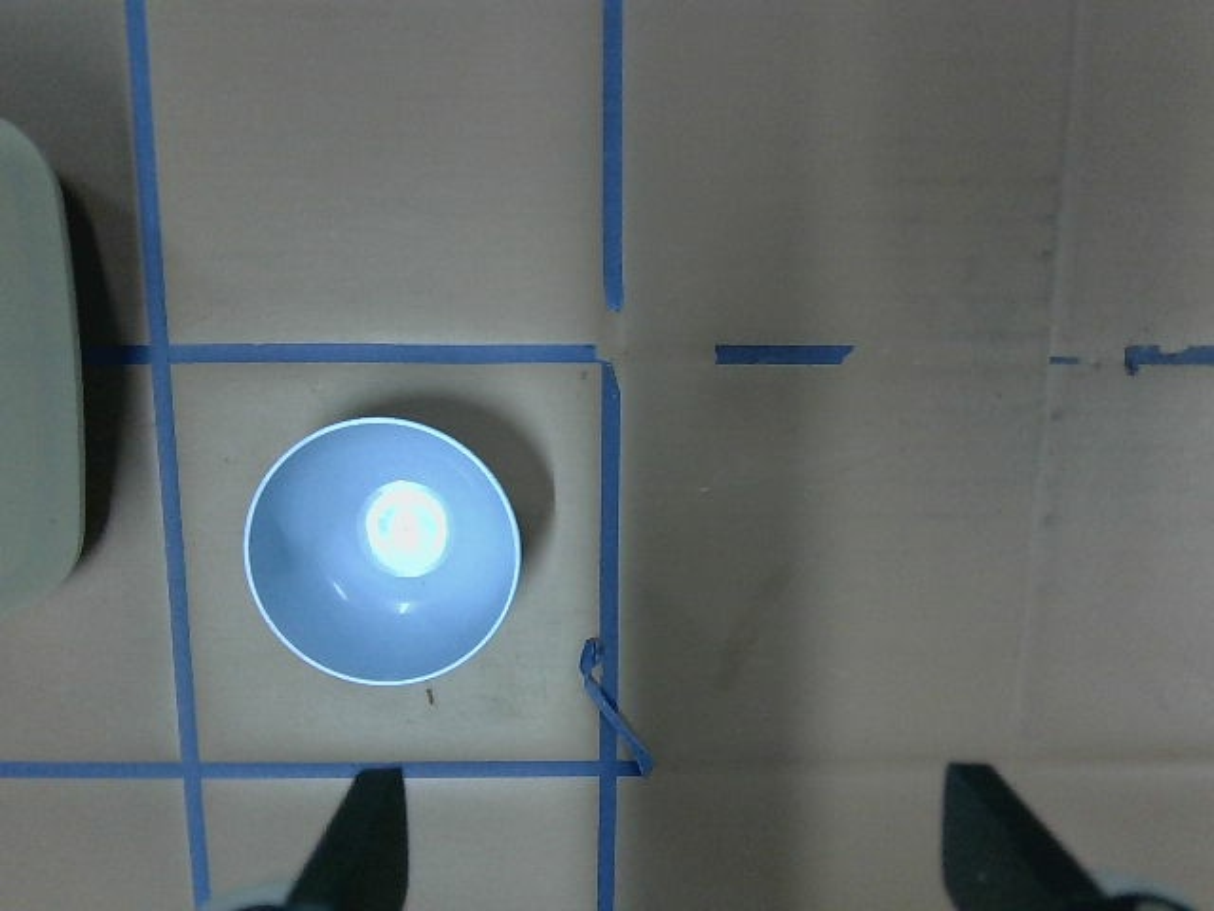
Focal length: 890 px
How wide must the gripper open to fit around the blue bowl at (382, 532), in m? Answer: ~0.133 meters
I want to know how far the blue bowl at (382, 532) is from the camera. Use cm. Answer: ~46.5 centimeters
